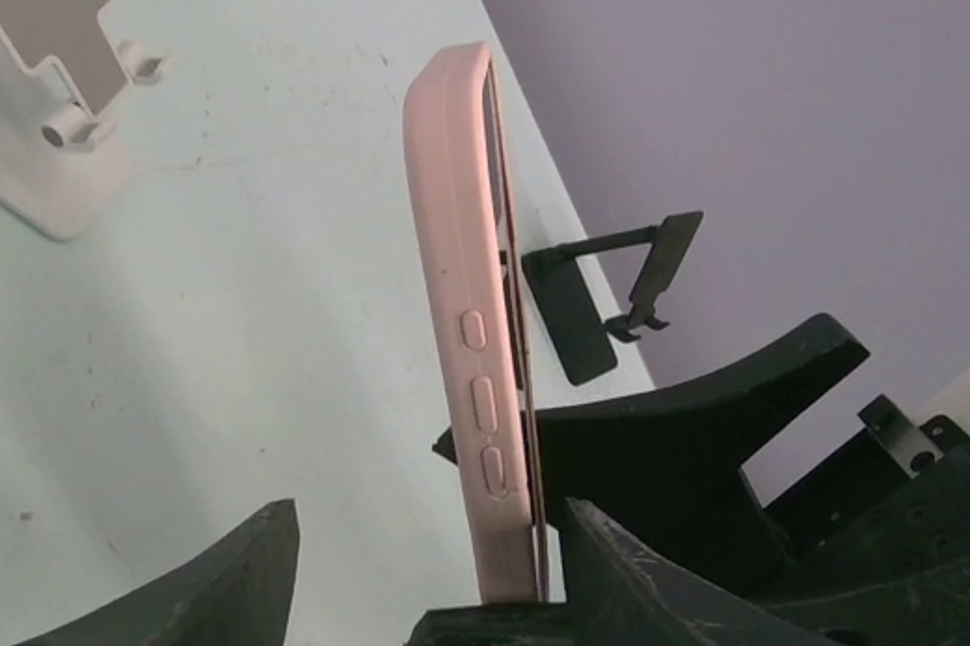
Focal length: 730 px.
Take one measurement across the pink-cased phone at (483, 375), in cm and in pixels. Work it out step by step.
True size ≈ 10.3 cm
Edges: (442, 51), (513, 600)
Apparent size = √((513 − 442)² + (600 − 51)²) = 554 px
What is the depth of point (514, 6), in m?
0.713
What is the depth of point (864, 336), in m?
0.618
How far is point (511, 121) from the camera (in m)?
0.635
